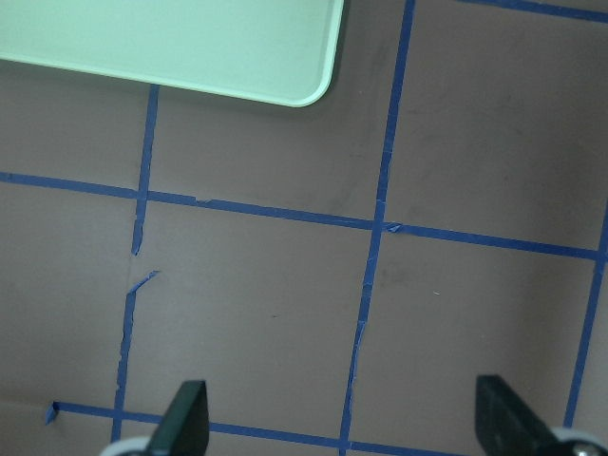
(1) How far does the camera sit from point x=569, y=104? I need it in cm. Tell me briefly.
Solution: Measured from the camera, point x=569, y=104 is 44.6 cm away.
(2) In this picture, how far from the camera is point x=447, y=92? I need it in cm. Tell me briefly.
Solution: The z-distance from the camera to point x=447, y=92 is 44.5 cm.
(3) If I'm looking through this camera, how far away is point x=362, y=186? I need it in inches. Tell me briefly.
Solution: The distance from the camera to point x=362, y=186 is 17.8 in.
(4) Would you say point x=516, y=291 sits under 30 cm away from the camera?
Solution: no
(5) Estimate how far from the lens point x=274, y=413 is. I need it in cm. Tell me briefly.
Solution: Seen from the camera, point x=274, y=413 lies at a depth of 47.2 cm.
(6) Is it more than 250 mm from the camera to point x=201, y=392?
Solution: no
